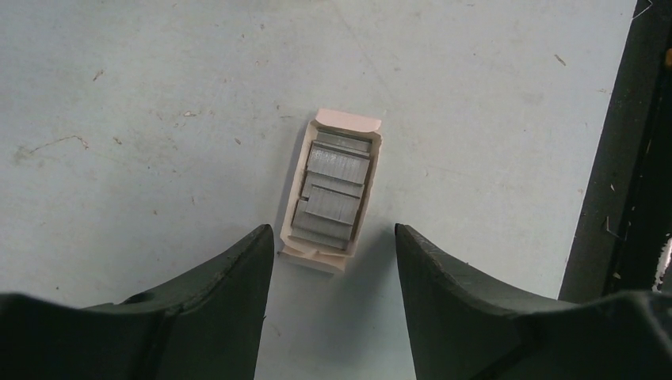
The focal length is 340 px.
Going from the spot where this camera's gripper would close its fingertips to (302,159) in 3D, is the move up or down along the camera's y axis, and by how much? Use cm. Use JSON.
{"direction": "up", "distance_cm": 3.2}

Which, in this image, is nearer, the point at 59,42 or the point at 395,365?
the point at 395,365

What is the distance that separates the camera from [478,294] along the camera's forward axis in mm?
73

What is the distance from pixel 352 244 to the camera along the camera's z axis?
0.15 m

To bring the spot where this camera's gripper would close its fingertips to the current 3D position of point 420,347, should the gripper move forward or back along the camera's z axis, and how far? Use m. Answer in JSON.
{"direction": "back", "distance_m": 0.044}

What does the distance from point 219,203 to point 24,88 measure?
0.12 m

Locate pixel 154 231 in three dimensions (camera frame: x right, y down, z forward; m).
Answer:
(-0.089, 0.020, 0.164)

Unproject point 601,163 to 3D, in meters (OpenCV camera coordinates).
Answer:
(0.127, -0.013, 0.163)

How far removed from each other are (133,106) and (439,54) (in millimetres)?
154

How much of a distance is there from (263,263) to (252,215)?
0.133ft

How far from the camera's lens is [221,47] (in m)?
0.17

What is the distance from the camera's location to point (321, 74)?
0.17 m

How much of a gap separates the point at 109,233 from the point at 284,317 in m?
0.10

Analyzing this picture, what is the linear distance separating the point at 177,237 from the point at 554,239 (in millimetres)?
173

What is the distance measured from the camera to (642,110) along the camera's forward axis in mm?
167

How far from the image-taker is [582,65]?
0.509 ft

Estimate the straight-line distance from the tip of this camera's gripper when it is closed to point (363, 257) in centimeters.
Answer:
1.9

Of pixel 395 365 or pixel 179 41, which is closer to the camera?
pixel 395 365

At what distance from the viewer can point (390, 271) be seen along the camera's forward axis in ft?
0.50

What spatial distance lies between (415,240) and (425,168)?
0.160ft

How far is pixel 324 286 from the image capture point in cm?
15.4

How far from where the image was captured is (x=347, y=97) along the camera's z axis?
0.533 ft

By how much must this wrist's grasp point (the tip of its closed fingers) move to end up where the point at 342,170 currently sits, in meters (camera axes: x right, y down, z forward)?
(0.004, -0.027, 0.006)

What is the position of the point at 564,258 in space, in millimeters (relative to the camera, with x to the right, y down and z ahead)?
(99, 29, 147)

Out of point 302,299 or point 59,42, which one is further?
point 59,42
